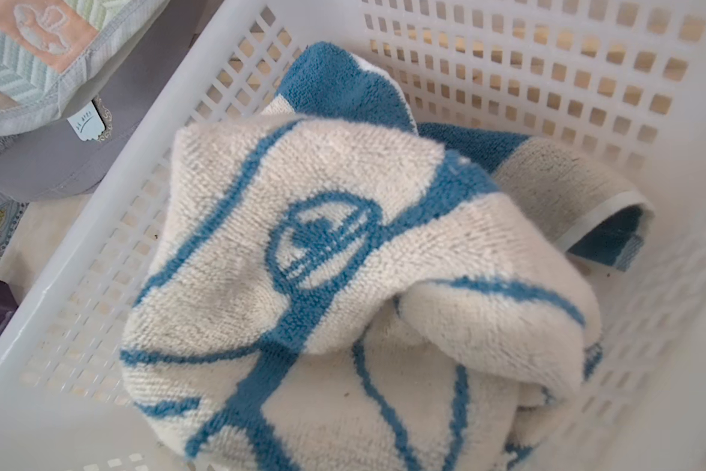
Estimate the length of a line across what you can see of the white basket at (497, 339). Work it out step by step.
Actual size ≈ 26.8 cm
Edges: (150, 111), (693, 468)
Size in the image = √((693 - 150)² + (468 - 111)²) = 650 px
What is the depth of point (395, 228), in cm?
11.0
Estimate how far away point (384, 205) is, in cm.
11.1
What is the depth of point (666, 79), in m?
0.147
